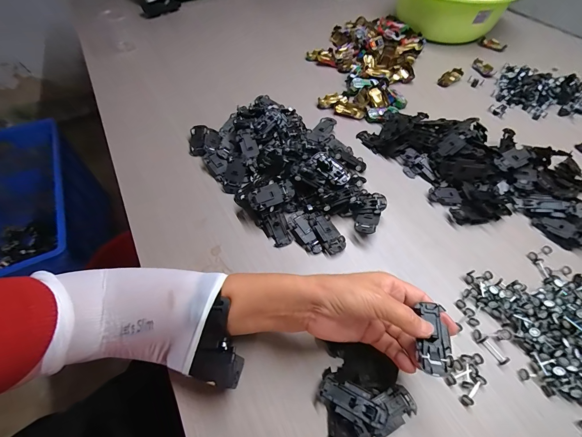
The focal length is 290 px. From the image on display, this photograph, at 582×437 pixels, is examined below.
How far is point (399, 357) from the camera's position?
282 millimetres

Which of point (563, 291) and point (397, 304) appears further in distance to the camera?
point (563, 291)

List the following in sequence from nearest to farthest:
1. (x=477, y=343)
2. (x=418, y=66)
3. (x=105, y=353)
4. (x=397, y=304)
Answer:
(x=397, y=304)
(x=105, y=353)
(x=477, y=343)
(x=418, y=66)

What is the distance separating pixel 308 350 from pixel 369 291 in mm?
114

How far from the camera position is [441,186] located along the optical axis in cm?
46.2

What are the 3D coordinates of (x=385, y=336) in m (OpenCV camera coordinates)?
(0.097, 0.122, 0.299)

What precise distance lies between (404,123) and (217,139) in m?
0.334

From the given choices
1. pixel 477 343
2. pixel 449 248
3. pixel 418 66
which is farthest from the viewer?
pixel 418 66

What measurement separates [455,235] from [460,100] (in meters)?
0.373

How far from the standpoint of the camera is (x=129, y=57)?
759 mm

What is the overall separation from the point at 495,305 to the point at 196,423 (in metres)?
0.350

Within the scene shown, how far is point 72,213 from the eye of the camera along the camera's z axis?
130.9 cm

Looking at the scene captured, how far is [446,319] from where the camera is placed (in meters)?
0.284

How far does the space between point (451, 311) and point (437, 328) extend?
9.1 cm

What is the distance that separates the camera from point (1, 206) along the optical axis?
1.216 meters

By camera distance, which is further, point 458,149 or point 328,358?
point 458,149

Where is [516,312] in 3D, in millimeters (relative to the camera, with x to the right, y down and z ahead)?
(257, 107, 331)

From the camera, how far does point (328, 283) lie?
0.272m

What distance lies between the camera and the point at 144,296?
0.290 meters

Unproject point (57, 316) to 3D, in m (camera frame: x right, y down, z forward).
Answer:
(-0.201, 0.085, 0.250)

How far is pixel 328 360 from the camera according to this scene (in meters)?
0.316

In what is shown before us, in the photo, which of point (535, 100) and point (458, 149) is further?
point (535, 100)

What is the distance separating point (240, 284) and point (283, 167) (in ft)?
0.683
